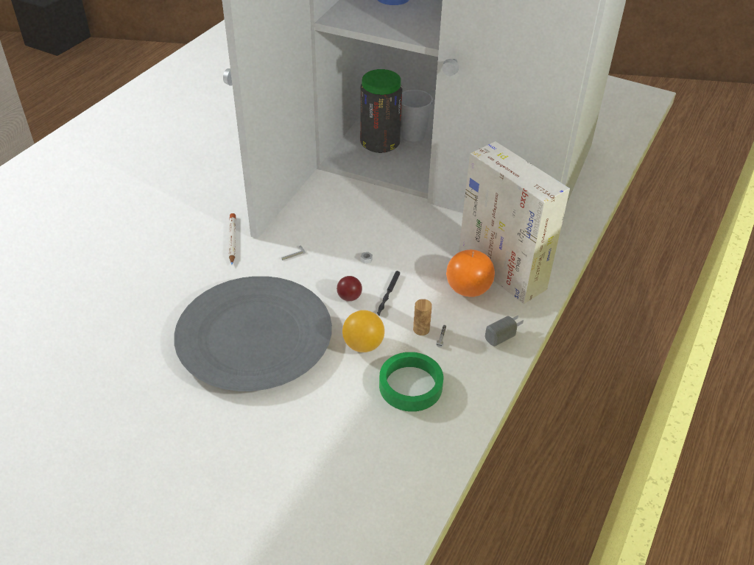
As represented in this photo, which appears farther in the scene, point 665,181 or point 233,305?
point 665,181

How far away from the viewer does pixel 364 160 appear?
162.7cm

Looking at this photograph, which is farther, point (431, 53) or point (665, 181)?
point (665, 181)

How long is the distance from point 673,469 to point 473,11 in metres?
0.80

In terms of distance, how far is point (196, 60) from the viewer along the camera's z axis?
6.348 feet

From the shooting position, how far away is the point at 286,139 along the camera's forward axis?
1.45 metres

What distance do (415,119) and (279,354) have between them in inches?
24.53

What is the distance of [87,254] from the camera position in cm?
142.6

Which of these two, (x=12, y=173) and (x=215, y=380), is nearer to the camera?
(x=215, y=380)

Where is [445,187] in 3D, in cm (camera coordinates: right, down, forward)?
(12.9, -17.7, 150.4)

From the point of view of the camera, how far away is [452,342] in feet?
4.23

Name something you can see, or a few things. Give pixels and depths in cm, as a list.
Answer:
- plug (501, 330): 126.5 cm
- box (512, 218): 127.9 cm

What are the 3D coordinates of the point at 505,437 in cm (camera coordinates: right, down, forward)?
(36.6, 44.2, 229.4)

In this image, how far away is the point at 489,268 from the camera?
4.347 ft

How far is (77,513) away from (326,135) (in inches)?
33.75

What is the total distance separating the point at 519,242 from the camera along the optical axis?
4.237ft

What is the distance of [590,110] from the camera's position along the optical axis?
4.789 ft

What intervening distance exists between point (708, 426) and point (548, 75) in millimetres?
1466
